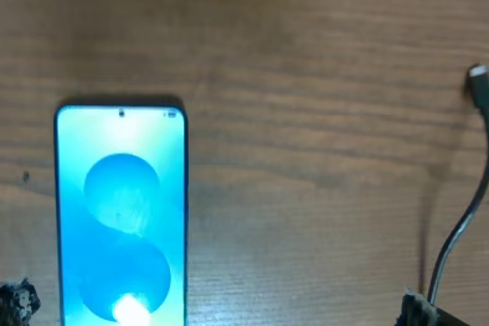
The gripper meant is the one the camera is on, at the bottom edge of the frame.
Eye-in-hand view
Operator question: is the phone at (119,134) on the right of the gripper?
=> no
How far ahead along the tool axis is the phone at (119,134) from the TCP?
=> ~149 millimeters
